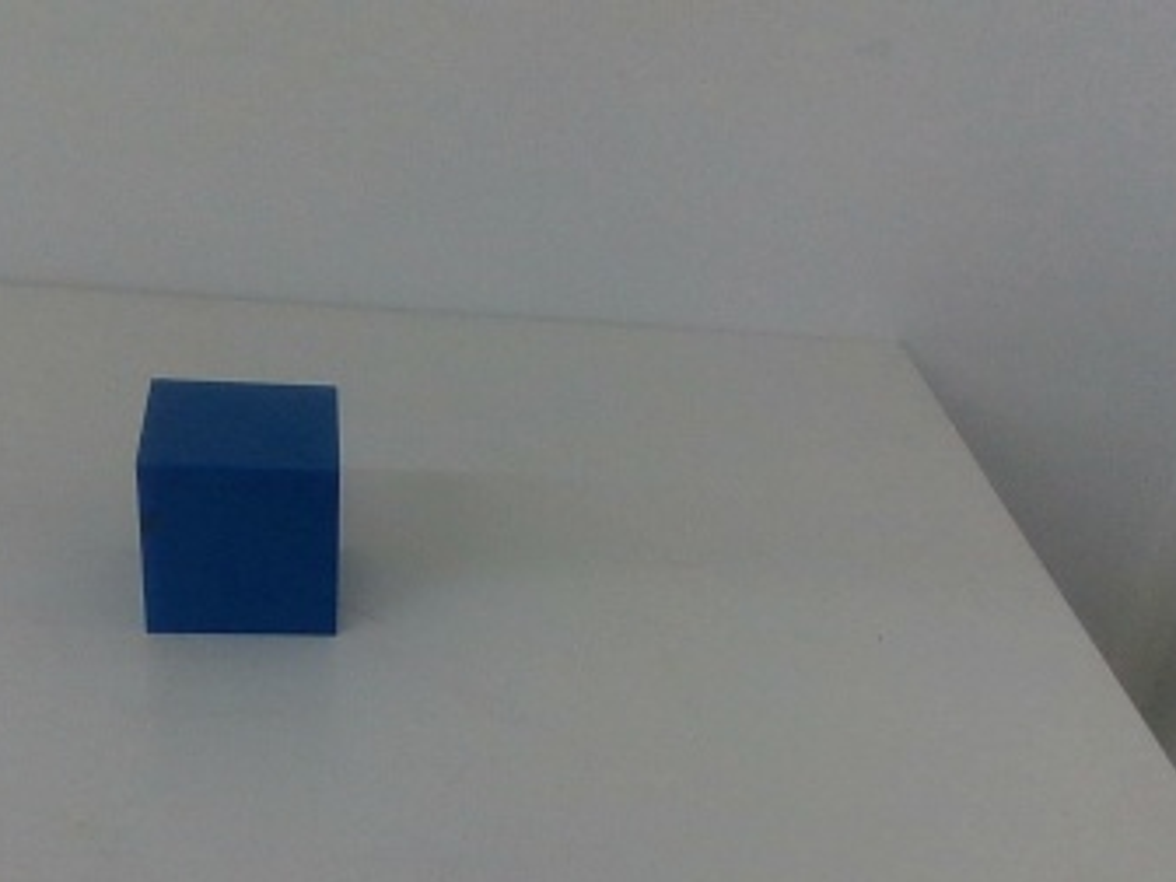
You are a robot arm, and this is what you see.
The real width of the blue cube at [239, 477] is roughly 5.0 cm.
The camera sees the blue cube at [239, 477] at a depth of 40.5 cm.
